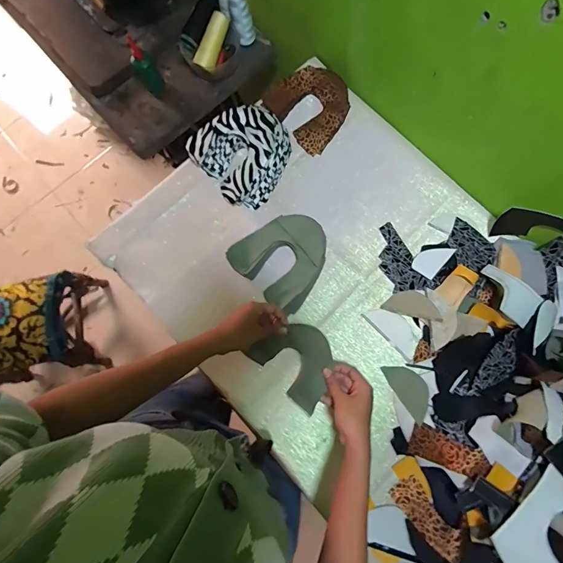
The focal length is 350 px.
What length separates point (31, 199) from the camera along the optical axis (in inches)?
62.06

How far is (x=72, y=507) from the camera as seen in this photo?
202 mm

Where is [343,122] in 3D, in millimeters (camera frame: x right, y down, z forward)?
(129, -329, 703)

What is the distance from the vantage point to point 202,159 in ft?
2.224

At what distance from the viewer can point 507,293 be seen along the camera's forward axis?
0.562 metres

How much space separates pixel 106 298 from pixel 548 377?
1.473 meters

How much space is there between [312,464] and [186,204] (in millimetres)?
537

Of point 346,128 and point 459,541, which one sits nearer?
point 459,541

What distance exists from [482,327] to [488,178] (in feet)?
0.833

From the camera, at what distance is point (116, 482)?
9.10 inches

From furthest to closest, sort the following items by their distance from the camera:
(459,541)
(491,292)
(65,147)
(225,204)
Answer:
(65,147), (225,204), (491,292), (459,541)

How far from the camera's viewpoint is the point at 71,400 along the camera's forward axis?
416 mm

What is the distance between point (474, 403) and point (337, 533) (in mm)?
304

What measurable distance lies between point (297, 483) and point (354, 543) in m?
0.211

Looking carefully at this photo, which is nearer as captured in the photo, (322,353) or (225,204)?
(322,353)

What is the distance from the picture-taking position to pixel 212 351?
50.7 centimetres

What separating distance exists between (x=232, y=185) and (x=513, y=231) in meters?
0.527

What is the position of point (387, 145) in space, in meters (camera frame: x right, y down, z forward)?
(0.221, -0.283, 0.703)

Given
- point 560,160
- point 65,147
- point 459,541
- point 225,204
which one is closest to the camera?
point 560,160

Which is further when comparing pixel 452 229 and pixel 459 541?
pixel 452 229

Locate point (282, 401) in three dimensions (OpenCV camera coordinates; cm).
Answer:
(0.4, 21.0, 62.8)

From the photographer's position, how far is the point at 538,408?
0.508 meters

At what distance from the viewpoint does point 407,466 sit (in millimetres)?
594
